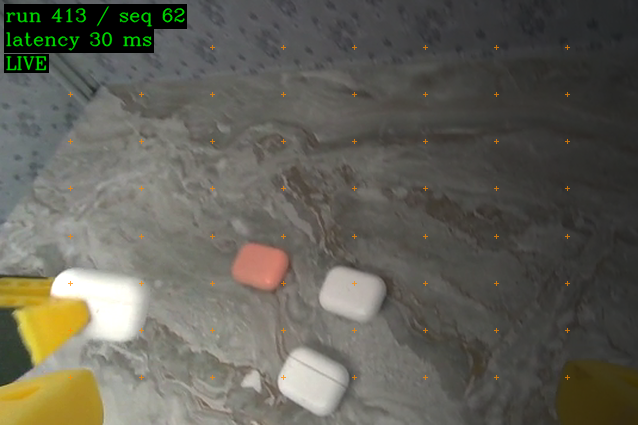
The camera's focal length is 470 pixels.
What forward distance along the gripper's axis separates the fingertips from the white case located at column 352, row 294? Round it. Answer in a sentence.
The white case located at column 352, row 294 is 27 cm ahead.

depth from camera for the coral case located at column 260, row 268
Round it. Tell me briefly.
47 cm, roughly.

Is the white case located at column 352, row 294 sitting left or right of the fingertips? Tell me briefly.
Right, judging by the image.

